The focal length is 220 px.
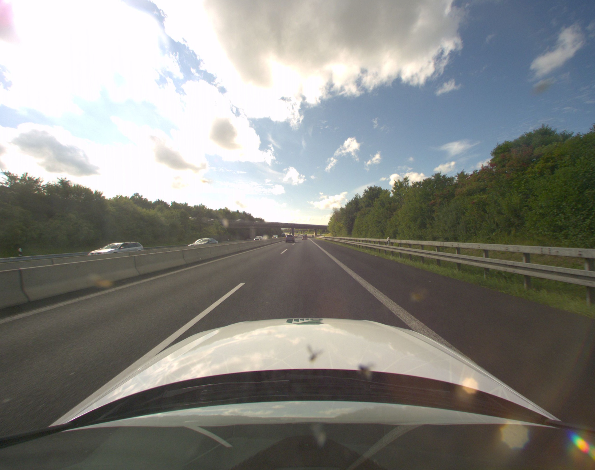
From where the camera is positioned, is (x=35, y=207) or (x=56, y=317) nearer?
(x=56, y=317)

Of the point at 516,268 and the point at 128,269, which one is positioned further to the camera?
the point at 128,269

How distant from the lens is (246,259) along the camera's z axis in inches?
568

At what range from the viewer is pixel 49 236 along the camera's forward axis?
24.2 meters

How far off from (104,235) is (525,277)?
1694 inches

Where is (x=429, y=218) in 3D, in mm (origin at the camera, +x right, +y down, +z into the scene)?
(9721, -1126, 16932)

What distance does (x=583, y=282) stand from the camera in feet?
14.6

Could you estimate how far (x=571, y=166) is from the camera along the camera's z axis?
26.8 feet

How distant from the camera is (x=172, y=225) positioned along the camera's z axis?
48.9 meters

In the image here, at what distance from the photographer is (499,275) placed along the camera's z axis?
282 inches

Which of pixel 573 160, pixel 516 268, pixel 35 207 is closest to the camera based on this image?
pixel 516 268

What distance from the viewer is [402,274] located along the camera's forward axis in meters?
8.49

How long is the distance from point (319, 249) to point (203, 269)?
14.4 m

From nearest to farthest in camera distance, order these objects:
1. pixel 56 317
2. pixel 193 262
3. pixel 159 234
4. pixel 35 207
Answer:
pixel 56 317 < pixel 193 262 < pixel 35 207 < pixel 159 234

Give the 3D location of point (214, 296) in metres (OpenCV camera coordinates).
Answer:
(-2.24, 1.60, 5.75)

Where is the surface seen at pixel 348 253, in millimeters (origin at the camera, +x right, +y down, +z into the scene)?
(3903, 1604, 18444)

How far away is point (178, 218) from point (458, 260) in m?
61.0

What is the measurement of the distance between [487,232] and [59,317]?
1568cm

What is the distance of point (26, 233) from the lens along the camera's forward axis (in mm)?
22725

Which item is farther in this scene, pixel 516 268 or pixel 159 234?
pixel 159 234

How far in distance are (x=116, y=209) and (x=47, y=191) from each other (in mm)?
8019

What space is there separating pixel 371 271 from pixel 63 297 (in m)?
9.53

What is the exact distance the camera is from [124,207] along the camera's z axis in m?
37.7
